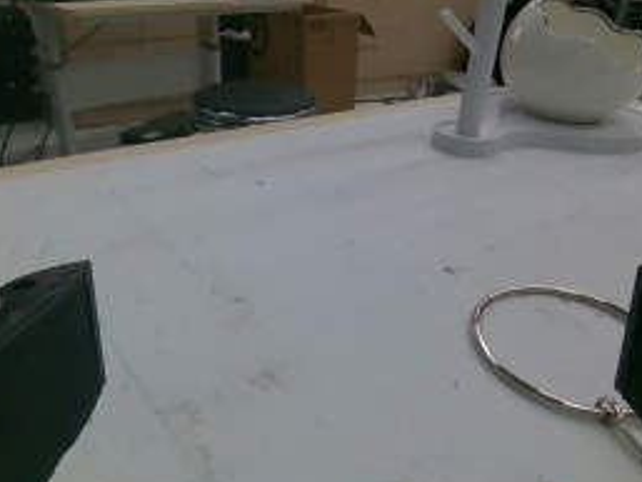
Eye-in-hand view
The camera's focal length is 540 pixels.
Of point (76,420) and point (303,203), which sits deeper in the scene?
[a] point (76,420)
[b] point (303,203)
b
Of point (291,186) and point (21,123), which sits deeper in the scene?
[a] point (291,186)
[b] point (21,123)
b
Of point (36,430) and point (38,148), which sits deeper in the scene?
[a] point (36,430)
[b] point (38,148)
b
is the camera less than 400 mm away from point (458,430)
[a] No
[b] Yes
b
